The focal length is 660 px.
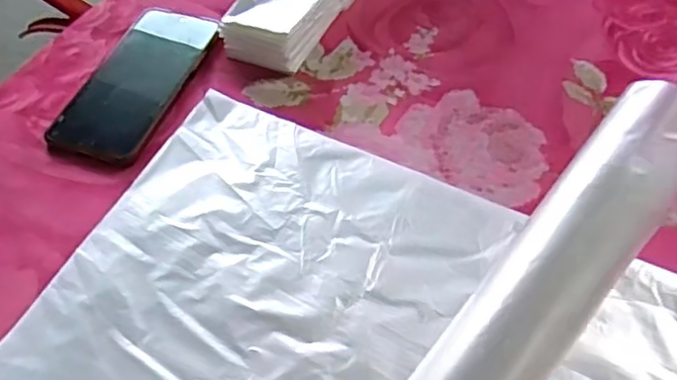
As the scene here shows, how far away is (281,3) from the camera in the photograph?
1.687 feet

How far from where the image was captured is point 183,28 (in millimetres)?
543

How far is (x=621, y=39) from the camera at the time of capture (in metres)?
0.538

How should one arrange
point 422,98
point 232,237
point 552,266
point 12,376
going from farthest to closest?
point 422,98 → point 232,237 → point 12,376 → point 552,266

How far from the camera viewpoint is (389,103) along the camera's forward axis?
49.8 cm

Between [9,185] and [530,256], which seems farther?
[9,185]

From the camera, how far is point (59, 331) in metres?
0.384

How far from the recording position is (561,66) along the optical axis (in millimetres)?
517

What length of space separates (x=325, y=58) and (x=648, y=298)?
11.32 inches

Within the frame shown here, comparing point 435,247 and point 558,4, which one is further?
point 558,4

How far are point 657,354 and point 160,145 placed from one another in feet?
1.124

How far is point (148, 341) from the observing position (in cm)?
38.4

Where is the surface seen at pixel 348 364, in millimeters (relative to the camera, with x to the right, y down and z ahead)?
(6, 99, 374)

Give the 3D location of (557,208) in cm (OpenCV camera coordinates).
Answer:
(8.8, 0.7, 26.9)

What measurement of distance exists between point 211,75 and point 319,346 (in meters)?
0.246

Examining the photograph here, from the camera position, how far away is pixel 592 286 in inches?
10.24

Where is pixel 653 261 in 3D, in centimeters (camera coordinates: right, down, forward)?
(19.7, 4.5, 42.4)

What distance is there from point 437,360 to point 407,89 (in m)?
0.292

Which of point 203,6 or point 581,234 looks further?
point 203,6

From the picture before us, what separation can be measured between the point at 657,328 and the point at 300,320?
206mm

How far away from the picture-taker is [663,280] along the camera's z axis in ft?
1.338

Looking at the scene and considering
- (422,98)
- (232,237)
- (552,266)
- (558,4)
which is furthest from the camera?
(558,4)

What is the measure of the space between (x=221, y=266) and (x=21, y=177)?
0.566 ft
